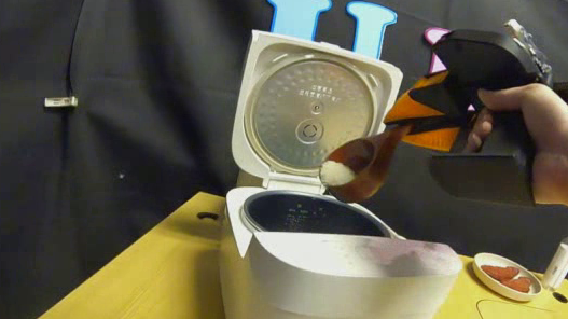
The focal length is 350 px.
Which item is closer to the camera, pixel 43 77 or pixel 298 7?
pixel 43 77

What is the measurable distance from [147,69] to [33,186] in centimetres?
46.6

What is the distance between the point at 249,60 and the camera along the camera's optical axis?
0.462 m

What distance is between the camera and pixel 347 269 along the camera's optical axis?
27.3cm

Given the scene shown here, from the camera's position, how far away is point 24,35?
1.922ft

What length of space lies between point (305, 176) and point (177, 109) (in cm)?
49.0

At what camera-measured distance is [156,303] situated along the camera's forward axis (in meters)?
0.390

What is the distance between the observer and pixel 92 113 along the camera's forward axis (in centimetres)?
83.2

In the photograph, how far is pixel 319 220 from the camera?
0.550 meters

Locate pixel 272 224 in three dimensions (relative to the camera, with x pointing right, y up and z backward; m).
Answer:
(-0.017, -0.112, -0.518)

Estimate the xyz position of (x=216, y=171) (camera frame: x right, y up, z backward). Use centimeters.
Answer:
(-18.2, -3.6, -91.5)

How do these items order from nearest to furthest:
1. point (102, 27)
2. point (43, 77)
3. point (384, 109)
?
point (384, 109) < point (43, 77) < point (102, 27)

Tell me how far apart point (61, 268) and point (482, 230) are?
1245mm

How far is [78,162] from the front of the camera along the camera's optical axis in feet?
2.707

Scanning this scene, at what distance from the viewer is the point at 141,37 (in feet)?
2.758

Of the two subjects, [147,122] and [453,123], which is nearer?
[453,123]

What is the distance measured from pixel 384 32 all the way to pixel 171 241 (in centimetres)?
76.9
